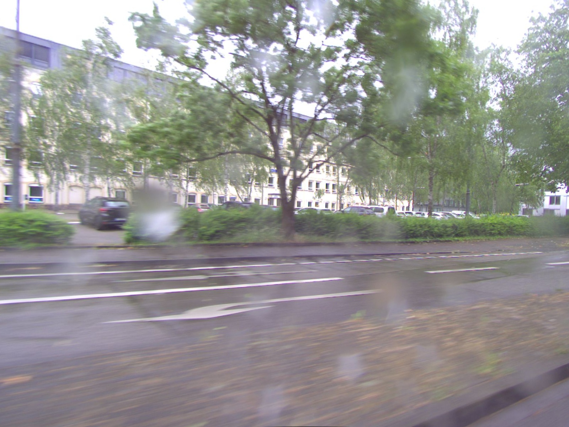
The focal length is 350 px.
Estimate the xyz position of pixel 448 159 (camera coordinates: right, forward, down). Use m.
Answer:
(11.84, 24.48, -3.75)

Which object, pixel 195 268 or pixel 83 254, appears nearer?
pixel 83 254

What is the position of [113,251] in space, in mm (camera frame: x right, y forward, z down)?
(-5120, 10924, 1102)

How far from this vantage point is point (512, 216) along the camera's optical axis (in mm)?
25328

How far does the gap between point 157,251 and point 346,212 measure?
29.5ft

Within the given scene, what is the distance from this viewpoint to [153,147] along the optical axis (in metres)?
13.7

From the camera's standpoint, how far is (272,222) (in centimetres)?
1572

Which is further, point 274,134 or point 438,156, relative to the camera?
point 438,156

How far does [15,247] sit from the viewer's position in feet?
35.7

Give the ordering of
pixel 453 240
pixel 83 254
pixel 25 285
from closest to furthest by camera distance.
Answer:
1. pixel 83 254
2. pixel 25 285
3. pixel 453 240

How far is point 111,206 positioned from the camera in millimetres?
17863

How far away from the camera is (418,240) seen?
1831cm

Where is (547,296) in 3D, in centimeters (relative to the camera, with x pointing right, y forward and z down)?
(449, 568, 136)

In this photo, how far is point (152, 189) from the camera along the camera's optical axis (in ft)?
167

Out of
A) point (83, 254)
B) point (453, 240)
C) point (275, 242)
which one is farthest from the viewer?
point (453, 240)

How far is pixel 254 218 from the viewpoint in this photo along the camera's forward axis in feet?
49.3

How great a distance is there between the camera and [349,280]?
16.6m

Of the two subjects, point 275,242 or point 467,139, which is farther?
point 467,139

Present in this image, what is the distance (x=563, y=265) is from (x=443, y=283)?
5.81 meters

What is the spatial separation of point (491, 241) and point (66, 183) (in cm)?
4574

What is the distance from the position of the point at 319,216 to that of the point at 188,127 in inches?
273

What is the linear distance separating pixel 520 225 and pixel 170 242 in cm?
2594

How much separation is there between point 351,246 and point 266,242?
350 cm
